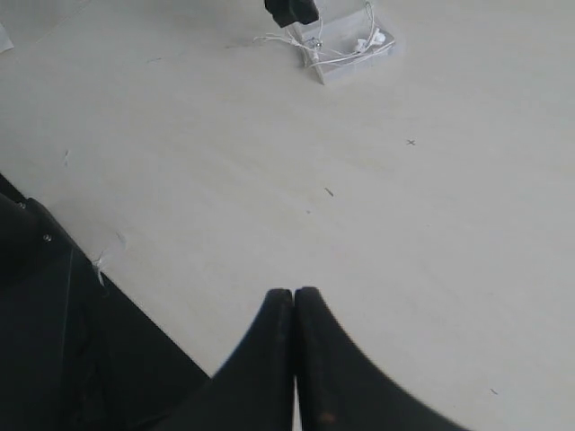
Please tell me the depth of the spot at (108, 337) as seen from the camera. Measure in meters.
about 0.496 meters

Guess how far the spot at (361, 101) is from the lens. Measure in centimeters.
about 54.3 centimeters

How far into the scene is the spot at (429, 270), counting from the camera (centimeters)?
about 41.1 centimeters

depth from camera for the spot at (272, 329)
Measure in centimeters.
about 9.3 centimeters

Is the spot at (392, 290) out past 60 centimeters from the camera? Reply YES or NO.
NO

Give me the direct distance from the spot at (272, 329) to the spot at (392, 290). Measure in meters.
about 0.337 meters

